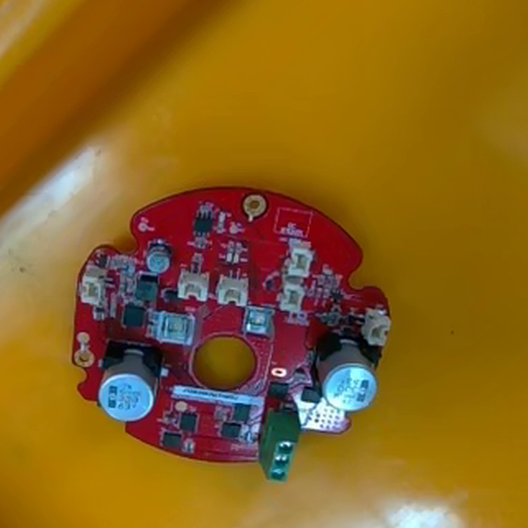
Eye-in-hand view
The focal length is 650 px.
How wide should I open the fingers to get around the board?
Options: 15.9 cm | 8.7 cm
8.7 cm
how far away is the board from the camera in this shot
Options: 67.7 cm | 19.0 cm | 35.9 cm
19.0 cm
